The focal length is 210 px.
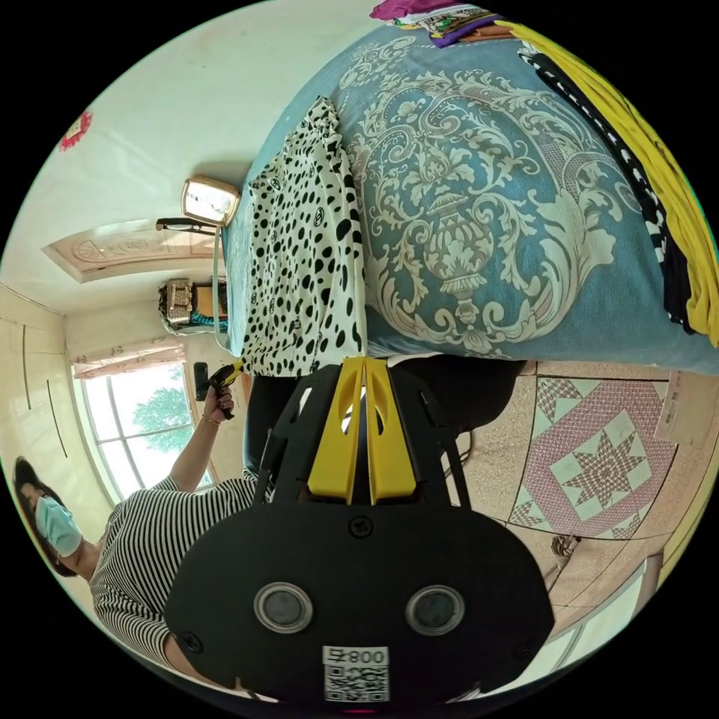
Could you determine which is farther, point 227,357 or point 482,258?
point 227,357

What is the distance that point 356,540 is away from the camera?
0.041 meters

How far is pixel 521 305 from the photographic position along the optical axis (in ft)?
0.442

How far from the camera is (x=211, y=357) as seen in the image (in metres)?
2.850

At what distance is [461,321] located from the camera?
18.1 cm

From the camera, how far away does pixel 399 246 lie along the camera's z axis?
214mm

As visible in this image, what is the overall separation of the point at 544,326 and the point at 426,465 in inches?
6.11

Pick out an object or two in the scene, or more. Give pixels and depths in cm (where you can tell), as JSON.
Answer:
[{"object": "garment", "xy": [303, 254]}, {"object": "tiled floor", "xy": [599, 463]}, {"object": "bedspread", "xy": [478, 216], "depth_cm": 14.4}, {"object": "clock", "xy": [210, 200]}]

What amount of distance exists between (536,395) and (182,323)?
329.1 cm

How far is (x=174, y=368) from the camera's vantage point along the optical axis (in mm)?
2476

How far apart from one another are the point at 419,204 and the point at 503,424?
2.288 ft

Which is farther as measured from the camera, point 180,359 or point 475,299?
point 180,359

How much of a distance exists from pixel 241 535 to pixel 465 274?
0.217 metres

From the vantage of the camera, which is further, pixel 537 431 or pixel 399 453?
pixel 537 431

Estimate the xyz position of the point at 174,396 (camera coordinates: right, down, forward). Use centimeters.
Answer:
(-301.2, 51.4, 253.5)

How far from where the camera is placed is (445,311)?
0.188 metres

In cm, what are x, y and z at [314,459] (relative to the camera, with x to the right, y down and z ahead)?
(-1.6, 3.3, 6.8)

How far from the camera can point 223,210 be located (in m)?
0.916
